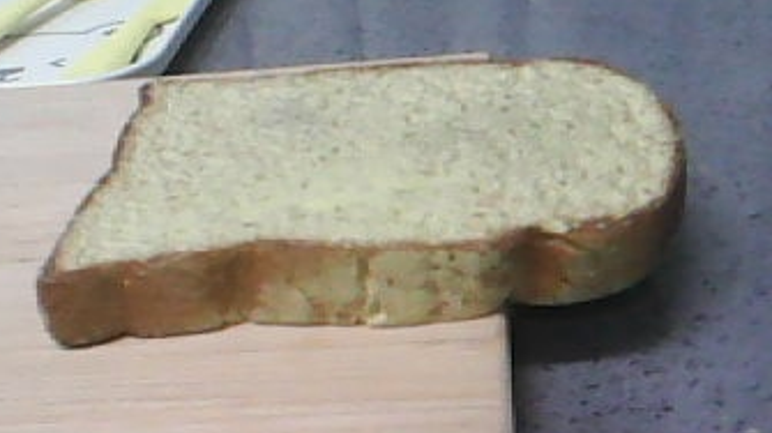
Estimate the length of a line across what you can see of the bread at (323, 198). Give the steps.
Actual size: about 14.0 cm
Edges: (75, 214), (682, 176)
Size in pixels = sqrt((682 - 75)^2 + (214 - 176)^2) = 608 px
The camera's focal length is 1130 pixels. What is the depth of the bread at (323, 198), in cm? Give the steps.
Depth = focal length * actual size / size in pixels = 1130 * 14.0 / 608 = 26.0 cm
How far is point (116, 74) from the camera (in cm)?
40.7
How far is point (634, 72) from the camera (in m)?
0.400
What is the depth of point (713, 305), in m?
0.269
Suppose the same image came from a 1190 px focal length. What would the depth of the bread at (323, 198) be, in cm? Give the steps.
Depth = focal length * actual size / size in pixels = 1190 * 14.0 / 608 = 27.4 cm
